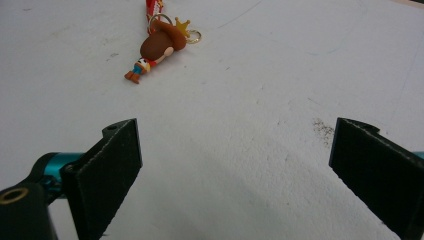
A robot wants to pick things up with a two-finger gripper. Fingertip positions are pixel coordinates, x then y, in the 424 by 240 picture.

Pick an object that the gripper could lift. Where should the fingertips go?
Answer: [[145, 31], [179, 58]]

